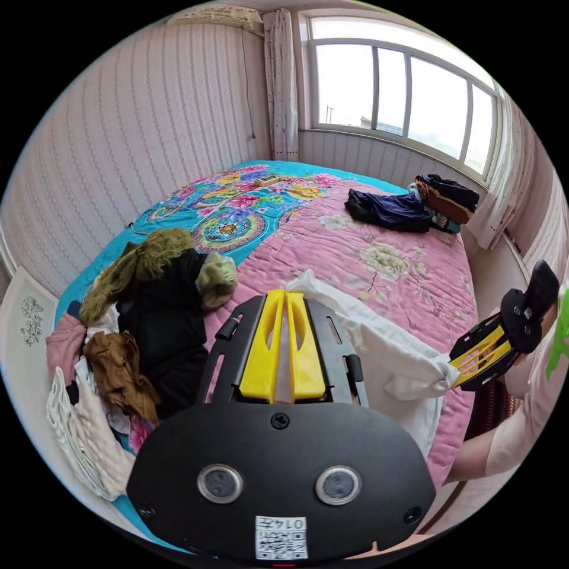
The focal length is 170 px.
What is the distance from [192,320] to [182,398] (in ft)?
0.697

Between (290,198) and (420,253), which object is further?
(290,198)

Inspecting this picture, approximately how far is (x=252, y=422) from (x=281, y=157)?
9.442ft

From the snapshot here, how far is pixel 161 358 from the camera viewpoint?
338mm

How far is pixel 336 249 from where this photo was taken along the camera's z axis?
2.181ft

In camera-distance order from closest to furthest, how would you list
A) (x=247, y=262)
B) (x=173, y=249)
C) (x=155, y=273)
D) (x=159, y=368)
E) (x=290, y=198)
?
(x=159, y=368), (x=155, y=273), (x=173, y=249), (x=247, y=262), (x=290, y=198)

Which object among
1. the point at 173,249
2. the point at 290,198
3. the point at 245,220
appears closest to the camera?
the point at 173,249

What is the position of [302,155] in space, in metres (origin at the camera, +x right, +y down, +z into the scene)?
(0.230, -2.027, 2.043)

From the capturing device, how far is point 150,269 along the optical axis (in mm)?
437

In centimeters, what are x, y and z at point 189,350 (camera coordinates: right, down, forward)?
(-25.7, 16.0, 37.6)

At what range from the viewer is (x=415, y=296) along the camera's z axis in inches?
20.42

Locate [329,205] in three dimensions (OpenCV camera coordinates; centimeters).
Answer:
(25.7, -50.8, 91.8)

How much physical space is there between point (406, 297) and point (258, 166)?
1.905 meters

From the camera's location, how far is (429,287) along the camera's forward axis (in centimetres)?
53.4

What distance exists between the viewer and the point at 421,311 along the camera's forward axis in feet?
1.568

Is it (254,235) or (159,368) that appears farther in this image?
(254,235)

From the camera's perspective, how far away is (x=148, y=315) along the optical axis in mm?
414

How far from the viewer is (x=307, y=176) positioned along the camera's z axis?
129.1 cm

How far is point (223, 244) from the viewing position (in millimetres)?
716

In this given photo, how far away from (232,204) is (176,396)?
1.056 m

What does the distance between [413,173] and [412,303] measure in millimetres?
2154

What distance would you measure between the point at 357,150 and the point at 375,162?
279 millimetres

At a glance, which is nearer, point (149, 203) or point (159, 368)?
point (159, 368)
